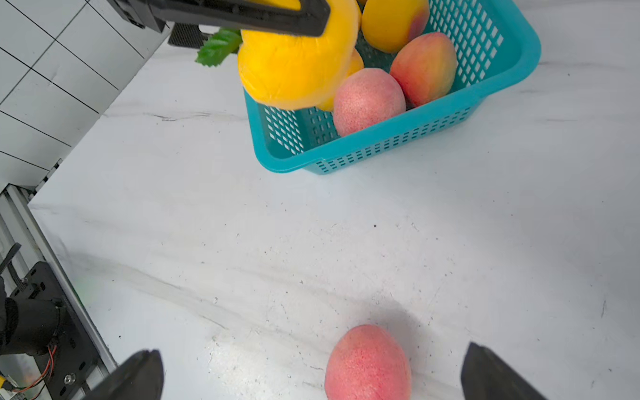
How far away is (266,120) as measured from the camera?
1.117 feet

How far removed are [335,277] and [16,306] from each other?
0.39 meters

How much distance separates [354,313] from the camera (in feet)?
1.11

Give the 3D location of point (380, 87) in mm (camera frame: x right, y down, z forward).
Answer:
(61, -107, 322)

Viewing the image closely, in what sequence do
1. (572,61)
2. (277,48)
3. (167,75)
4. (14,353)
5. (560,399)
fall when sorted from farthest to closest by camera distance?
1. (167,75)
2. (14,353)
3. (572,61)
4. (560,399)
5. (277,48)

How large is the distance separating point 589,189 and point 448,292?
0.535 feet

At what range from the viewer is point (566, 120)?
1.118 ft

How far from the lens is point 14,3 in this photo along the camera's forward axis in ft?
1.52

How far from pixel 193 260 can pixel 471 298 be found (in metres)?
0.32

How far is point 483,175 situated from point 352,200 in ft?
0.47

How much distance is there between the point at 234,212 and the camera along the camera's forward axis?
418 millimetres

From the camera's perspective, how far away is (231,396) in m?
0.34

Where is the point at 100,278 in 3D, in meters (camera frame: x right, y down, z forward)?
(-0.312, 0.103, 0.445)

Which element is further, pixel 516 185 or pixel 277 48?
pixel 516 185

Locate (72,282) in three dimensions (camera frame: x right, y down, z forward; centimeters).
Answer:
(-36.0, 11.2, 45.7)

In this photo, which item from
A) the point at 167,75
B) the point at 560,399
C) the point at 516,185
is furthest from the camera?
the point at 167,75

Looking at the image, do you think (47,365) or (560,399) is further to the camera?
(47,365)

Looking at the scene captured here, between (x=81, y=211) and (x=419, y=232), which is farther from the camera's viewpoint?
(x=81, y=211)

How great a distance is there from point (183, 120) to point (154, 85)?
0.11 m

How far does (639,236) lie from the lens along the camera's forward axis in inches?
11.58

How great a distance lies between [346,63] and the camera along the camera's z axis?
0.624 feet

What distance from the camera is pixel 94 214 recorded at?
0.49 m

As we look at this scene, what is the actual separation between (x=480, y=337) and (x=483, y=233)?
0.301 feet
